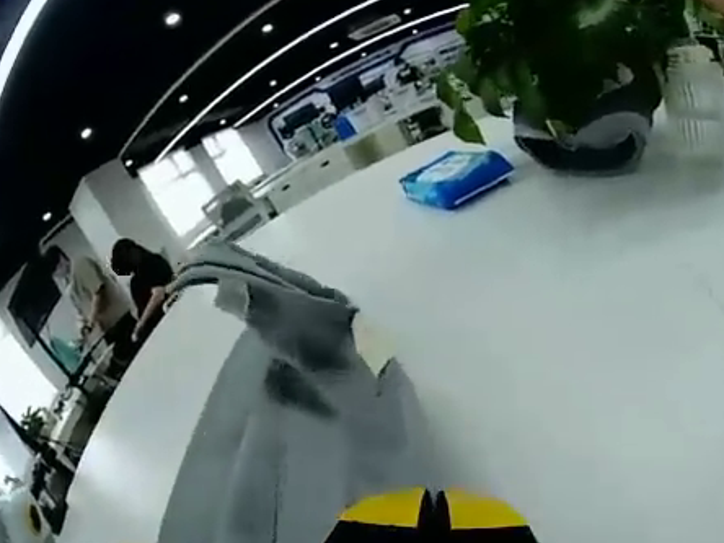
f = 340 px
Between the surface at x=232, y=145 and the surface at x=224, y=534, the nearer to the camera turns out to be the surface at x=224, y=534.
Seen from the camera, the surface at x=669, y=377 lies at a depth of 113mm.
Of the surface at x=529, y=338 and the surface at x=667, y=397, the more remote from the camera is the surface at x=529, y=338.
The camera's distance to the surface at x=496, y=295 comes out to 238mm.
